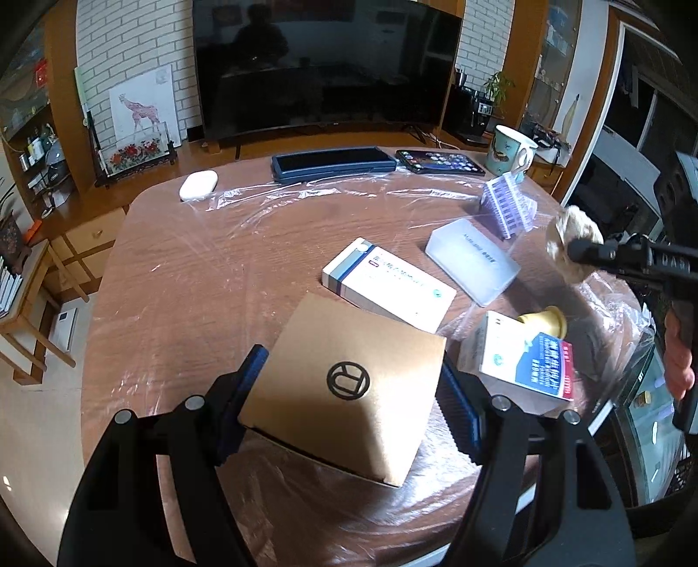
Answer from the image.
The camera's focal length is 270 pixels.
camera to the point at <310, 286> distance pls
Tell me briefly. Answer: Seen from the camera, the point at <310, 286> lies at a depth of 211 mm.
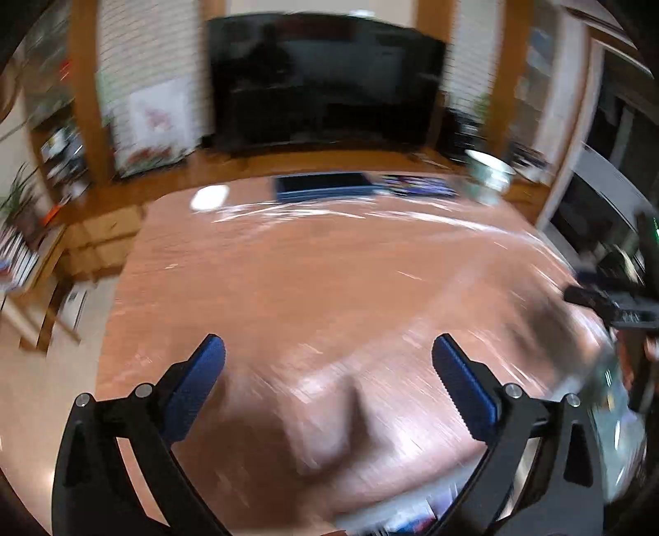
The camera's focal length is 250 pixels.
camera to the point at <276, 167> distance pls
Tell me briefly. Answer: Seen from the camera, the point at <276, 167> lies at a depth of 1117 mm.
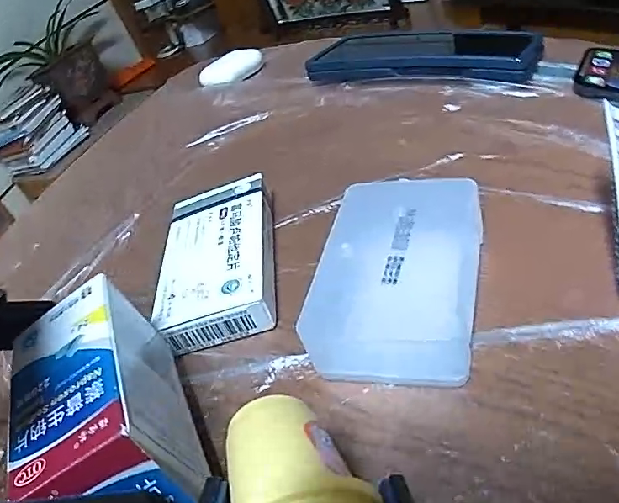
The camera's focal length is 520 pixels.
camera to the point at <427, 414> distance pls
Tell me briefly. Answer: Seen from the camera, the point at <427, 414> lies at a depth of 154 mm.
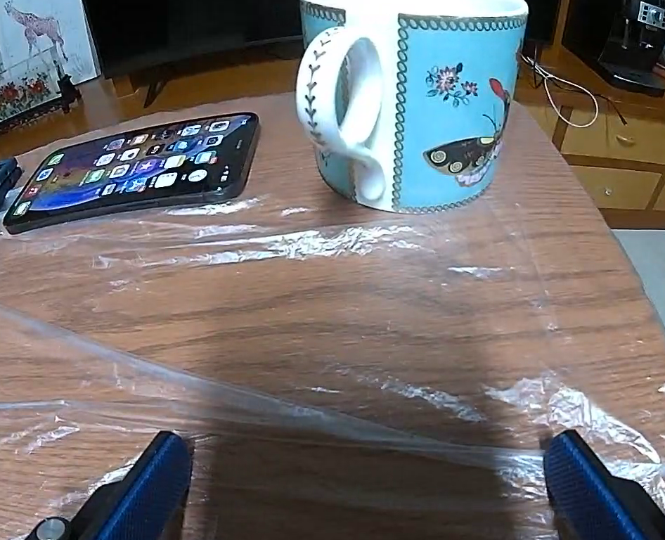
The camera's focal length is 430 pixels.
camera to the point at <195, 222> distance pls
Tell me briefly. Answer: Seen from the camera, the point at <195, 222> lies at a depth of 176 mm.
